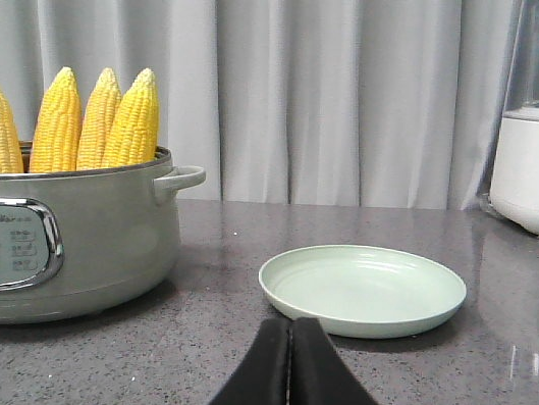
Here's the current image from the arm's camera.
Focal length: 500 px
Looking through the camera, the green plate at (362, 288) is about 52.0 cm away.
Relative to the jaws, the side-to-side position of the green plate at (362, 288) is 7.5 cm right.
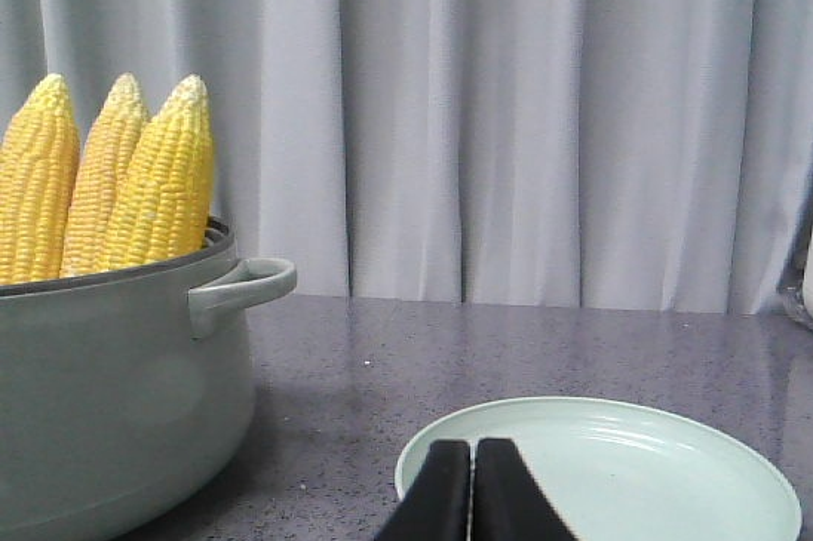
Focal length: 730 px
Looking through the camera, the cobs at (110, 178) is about 43.2 cm away.
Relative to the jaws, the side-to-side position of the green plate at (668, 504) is 10.3 cm right.
